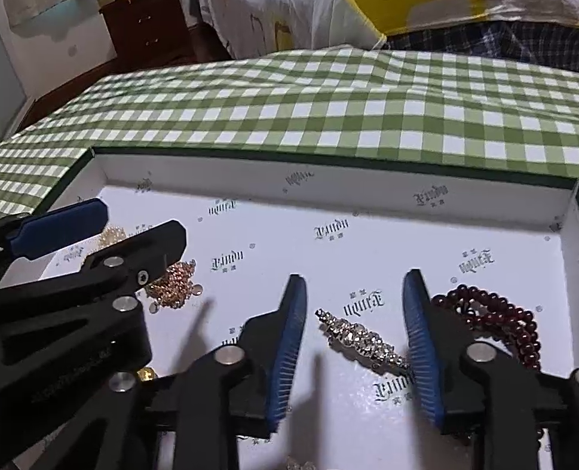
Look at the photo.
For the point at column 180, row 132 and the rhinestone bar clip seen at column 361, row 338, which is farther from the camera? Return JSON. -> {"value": "point at column 180, row 132"}
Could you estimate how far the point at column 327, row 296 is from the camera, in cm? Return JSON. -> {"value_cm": 16.9}
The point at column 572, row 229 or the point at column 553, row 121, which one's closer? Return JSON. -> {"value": "point at column 572, row 229"}
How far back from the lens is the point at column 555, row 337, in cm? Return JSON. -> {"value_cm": 12.4}
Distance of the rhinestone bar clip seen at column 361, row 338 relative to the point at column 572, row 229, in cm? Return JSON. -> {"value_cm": 11.4}
